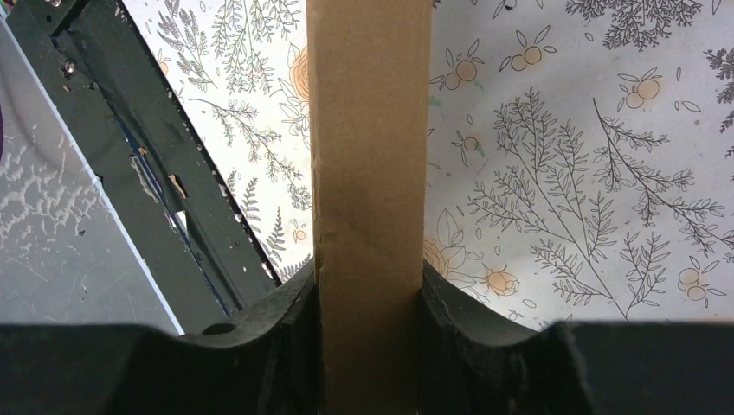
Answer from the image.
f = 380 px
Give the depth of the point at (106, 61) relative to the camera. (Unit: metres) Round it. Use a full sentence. The z-distance from the camera to the point at (106, 61) is 0.31 metres.
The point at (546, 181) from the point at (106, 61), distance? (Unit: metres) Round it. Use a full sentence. Between the point at (546, 181) and the point at (106, 61), the distance is 0.36 metres.
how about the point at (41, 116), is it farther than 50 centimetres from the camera No.
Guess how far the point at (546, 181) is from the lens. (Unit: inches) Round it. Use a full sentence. The camera is separated from the point at (546, 181) by 9 inches.
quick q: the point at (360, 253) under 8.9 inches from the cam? Yes.
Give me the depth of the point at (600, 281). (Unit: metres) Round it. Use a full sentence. The z-distance from the camera to the point at (600, 281) is 0.22 metres.
